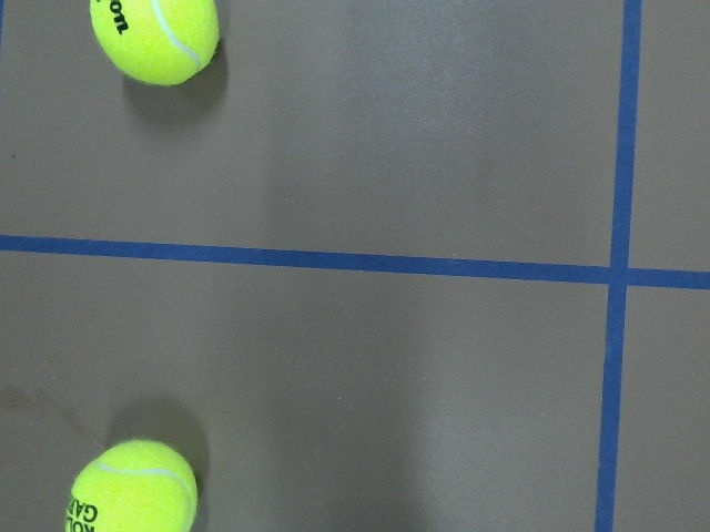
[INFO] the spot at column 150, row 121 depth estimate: 33 centimetres
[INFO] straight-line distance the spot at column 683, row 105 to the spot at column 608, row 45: 6 centimetres
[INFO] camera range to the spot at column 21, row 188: 33 centimetres
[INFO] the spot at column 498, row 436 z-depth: 30 centimetres
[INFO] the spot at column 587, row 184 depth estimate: 30 centimetres
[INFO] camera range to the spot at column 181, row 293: 32 centimetres
